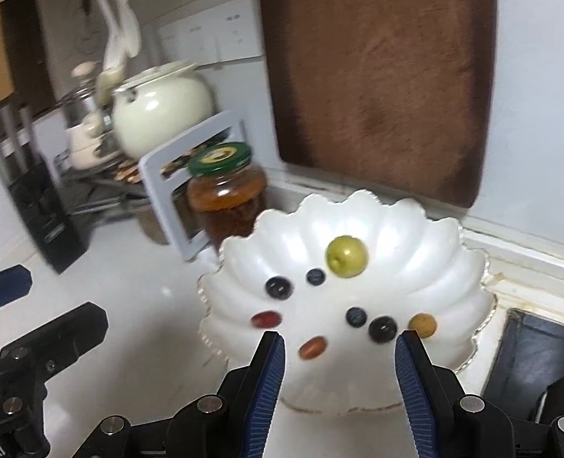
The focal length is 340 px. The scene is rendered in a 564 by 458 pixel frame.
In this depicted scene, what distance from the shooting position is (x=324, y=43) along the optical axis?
32.4 cm

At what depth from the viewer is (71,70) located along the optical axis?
571 mm

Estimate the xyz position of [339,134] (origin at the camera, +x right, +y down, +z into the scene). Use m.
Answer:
(0.064, -0.109, 0.377)

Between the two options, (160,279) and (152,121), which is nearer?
(152,121)

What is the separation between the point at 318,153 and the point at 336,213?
78 mm

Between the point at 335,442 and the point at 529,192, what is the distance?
31.0 centimetres

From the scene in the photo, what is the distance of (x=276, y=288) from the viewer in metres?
0.366

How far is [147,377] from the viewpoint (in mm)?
330

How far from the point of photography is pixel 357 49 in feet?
0.994

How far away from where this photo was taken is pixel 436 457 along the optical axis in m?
0.057

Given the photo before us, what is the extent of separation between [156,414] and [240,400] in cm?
27.9

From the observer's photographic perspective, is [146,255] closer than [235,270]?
No

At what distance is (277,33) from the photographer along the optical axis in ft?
1.161

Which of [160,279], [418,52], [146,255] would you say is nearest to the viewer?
[418,52]

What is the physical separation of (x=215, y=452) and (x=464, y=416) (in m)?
0.059

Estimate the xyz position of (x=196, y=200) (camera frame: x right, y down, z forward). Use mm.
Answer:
(-104, -34, 400)

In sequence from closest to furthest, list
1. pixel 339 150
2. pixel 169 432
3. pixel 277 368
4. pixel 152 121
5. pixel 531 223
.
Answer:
pixel 169 432, pixel 277 368, pixel 531 223, pixel 339 150, pixel 152 121

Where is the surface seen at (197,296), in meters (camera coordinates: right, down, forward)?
(-0.110, 0.085, 0.422)

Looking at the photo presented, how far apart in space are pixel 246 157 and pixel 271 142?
12.9 centimetres

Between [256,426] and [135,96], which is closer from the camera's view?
[256,426]

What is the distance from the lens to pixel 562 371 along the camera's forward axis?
0.720 feet

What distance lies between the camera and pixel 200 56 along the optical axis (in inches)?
19.25

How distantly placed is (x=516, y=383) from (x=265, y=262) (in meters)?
0.301
